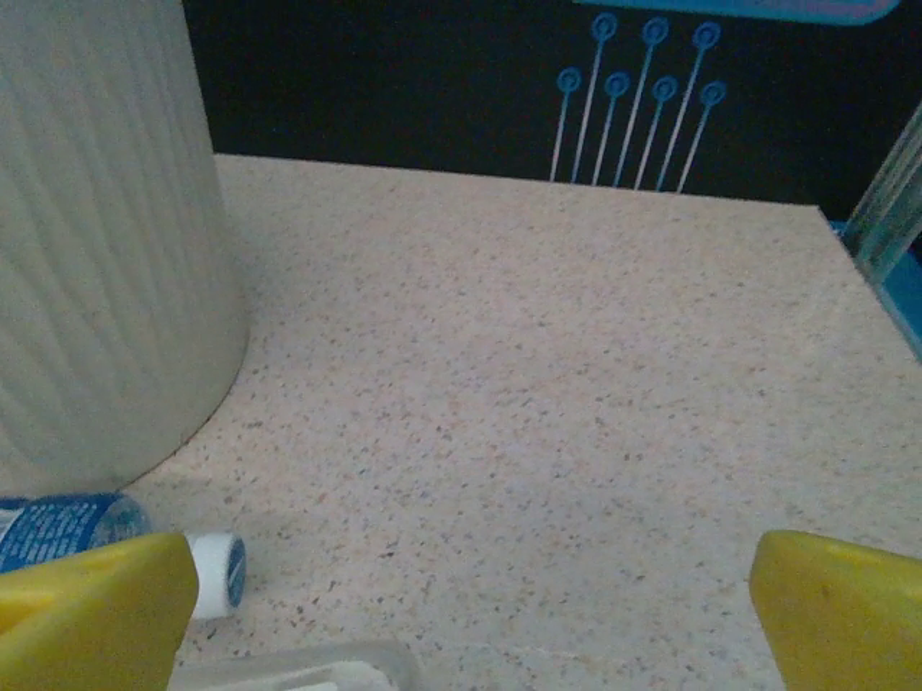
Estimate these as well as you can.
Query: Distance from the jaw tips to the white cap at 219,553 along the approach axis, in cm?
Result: It's 8.0 cm.
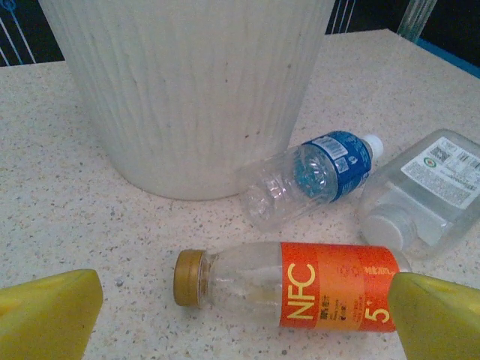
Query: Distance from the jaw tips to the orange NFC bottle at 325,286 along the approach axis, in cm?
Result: It's 6.6 cm.
